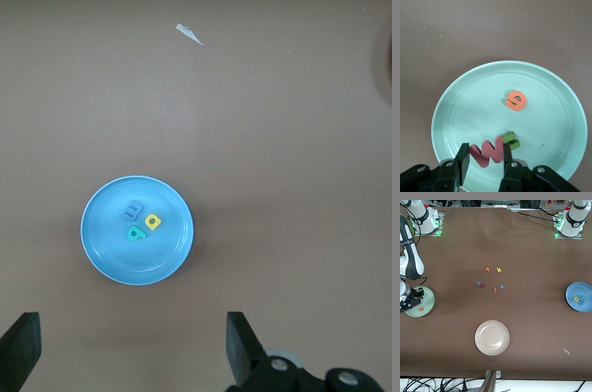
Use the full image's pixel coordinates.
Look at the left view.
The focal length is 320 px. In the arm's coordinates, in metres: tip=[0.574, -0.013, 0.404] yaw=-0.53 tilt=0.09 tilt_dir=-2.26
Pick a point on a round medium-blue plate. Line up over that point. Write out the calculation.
Round medium-blue plate: at (135, 230)
Where the gripper would land: (152, 194)
Error right in the image ~ -0.030 m
Error up in the image ~ -0.063 m
Image right, in the arm's axes = (cos(yaw), sin(yaw)) = (cos(-0.53), sin(-0.53)) = (0.863, -0.506)
Image up, in the arm's axes = (-sin(yaw), cos(yaw)) = (0.506, 0.863)
Move = error right * image right + error up * image up = -0.030 * (0.863, -0.506) + (-0.063) * (0.506, 0.863) = (-0.058, -0.039) m
Goal = tip + move = (0.574, -0.013) + (-0.058, -0.039) = (0.516, -0.052) m
Length of the move = sqrt((-0.058)**2 + (-0.039)**2) = 0.070 m
Lined up already (within 0.02 m)? 0.070 >= 0.02, so no
